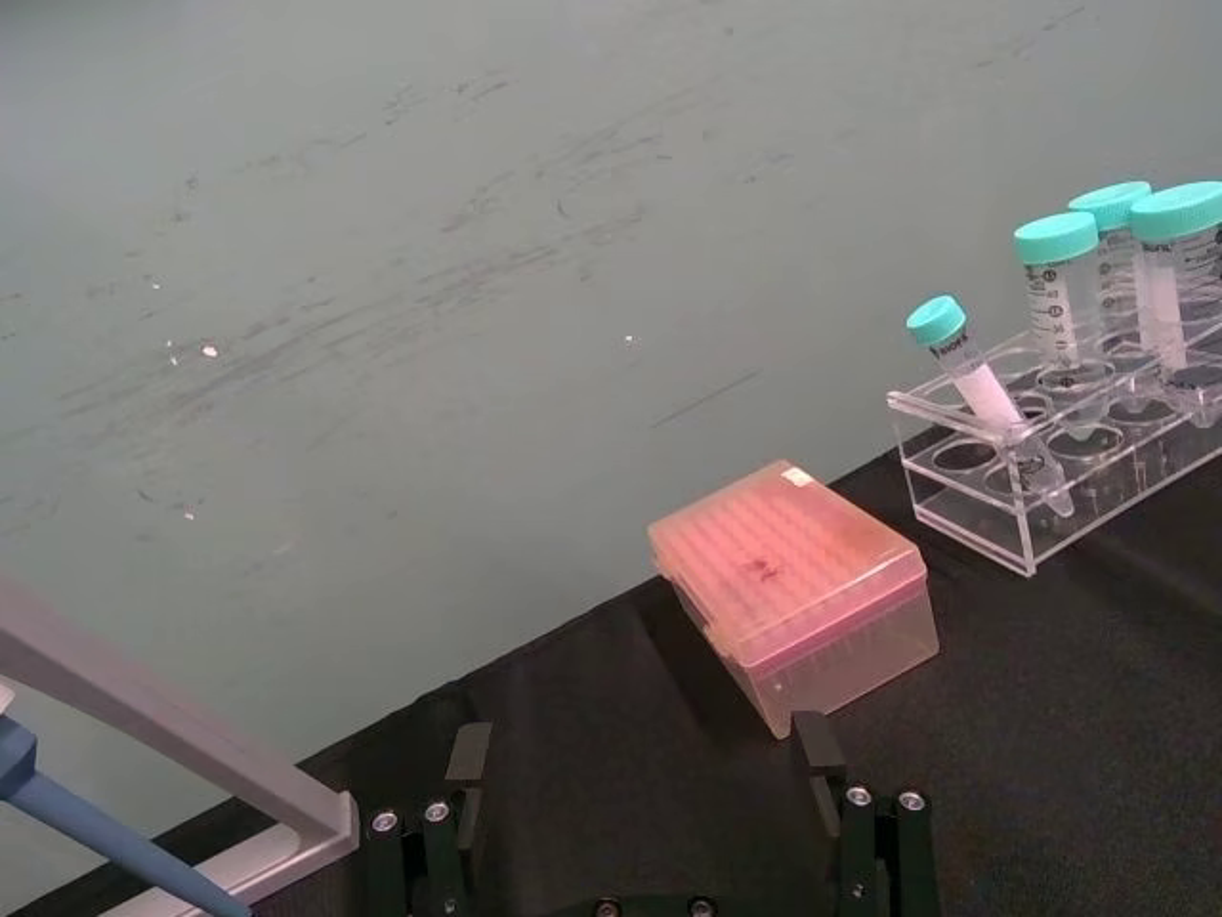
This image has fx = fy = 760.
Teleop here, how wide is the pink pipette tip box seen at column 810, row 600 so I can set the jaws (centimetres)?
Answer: 8.8 cm
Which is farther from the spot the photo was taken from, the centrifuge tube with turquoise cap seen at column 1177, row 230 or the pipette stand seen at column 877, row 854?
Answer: The centrifuge tube with turquoise cap
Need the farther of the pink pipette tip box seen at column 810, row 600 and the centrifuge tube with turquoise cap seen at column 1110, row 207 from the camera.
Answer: The centrifuge tube with turquoise cap
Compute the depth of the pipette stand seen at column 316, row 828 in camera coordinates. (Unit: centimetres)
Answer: 33.1 cm
